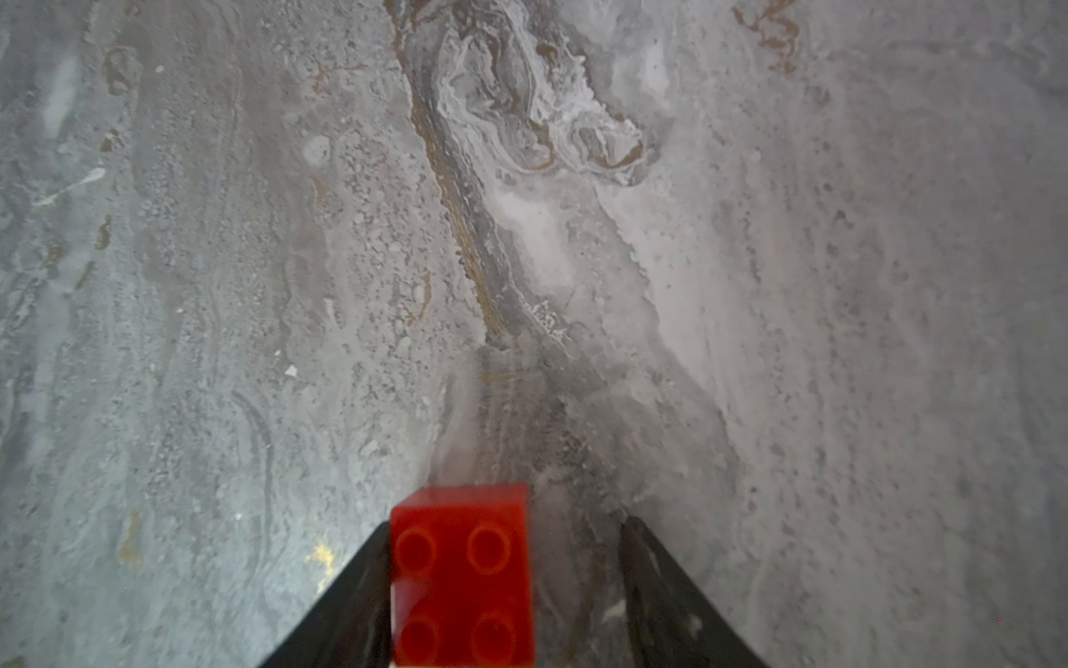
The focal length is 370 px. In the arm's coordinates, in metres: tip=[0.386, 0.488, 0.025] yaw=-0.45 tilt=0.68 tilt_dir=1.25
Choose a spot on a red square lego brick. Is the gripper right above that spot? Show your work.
Red square lego brick: at (462, 578)
Where the gripper would land: (515, 542)
Gap right in the picture ≈ -0.009 m
Gap up in the picture ≈ -0.002 m
Picture right, in the arm's axes = (cos(yaw), sin(yaw)) = (cos(-0.45), sin(-0.45)) = (0.900, -0.435)
Picture up, in the arm's axes = (-sin(yaw), cos(yaw)) = (0.435, 0.900)
Move = gap right × picture right + gap up × picture up = -0.009 × (0.900, -0.435) + (-0.002) × (0.435, 0.900) = (-0.009, 0.002) m
New position = tip + move = (0.386, 0.488) + (-0.009, 0.002) = (0.377, 0.490) m
Length of the move = √((-0.009)² + 0.002²) = 0.009 m
Lined up (within 0.02 m)? 0.009 < 0.02, so yes
